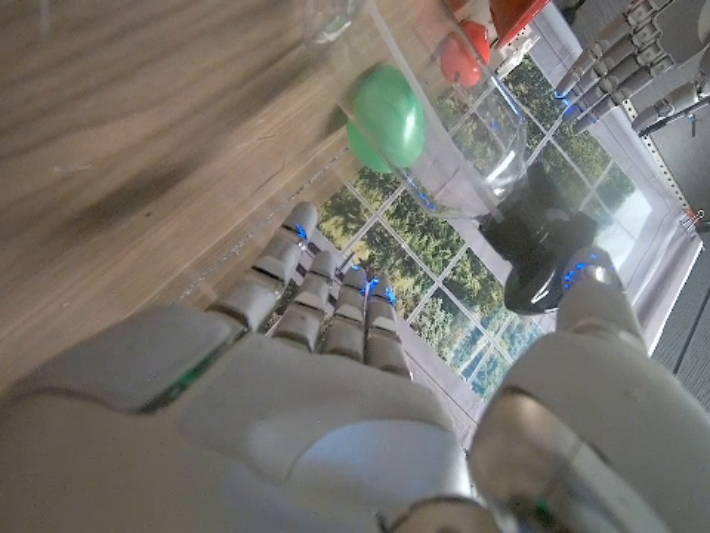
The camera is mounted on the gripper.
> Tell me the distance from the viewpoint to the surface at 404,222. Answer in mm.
Looks like 735 millimeters.
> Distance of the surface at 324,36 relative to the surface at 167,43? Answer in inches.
roughly 2.4 inches
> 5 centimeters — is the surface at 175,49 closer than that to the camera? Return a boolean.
False
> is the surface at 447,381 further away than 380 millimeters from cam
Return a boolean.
True
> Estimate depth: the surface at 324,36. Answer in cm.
14.5 centimeters from the camera.
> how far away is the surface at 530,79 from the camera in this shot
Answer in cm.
It's about 88.2 centimeters away.
